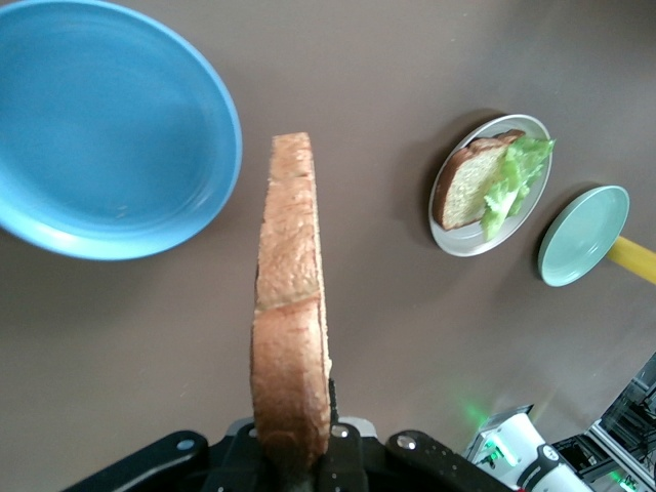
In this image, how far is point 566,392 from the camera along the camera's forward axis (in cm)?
115.6

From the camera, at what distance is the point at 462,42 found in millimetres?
418

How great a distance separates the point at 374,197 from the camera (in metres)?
0.475

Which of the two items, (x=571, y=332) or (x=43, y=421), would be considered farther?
(x=571, y=332)

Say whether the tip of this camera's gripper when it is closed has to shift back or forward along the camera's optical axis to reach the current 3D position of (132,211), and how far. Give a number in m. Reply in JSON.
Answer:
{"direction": "forward", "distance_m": 0.190}

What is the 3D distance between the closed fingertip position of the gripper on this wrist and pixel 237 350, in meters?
0.363

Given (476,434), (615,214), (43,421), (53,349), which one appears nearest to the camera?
(53,349)

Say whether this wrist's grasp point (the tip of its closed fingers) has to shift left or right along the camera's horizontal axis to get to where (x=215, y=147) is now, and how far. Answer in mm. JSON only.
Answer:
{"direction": "left", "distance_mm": 92}

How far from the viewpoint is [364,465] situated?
10.1 cm

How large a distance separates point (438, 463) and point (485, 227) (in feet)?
1.329

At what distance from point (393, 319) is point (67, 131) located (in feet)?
1.548

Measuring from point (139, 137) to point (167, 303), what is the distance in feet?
0.594

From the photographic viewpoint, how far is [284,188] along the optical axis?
0.136 meters

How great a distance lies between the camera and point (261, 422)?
96 millimetres

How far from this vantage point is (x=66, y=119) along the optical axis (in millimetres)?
300

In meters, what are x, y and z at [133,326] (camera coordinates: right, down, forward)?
(-0.212, 0.082, 0.423)

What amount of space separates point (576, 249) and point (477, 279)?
23.8cm

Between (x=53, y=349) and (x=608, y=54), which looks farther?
(x=608, y=54)

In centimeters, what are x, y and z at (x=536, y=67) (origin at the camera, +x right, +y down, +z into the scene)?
(24.8, -22.2, 47.6)

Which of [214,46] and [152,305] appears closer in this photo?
[214,46]

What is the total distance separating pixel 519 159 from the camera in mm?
480

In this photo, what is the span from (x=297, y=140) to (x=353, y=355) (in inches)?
19.78

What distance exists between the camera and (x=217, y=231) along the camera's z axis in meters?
0.408

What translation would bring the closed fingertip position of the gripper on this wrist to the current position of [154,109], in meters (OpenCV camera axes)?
(-0.134, -0.177, 0.158)

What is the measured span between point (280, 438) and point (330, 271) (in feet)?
1.346

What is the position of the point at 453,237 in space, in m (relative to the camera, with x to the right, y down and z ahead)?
(0.172, -0.018, 0.560)

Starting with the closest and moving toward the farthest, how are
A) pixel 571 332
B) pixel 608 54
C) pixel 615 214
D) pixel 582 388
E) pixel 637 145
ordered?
pixel 608 54 → pixel 637 145 → pixel 615 214 → pixel 571 332 → pixel 582 388
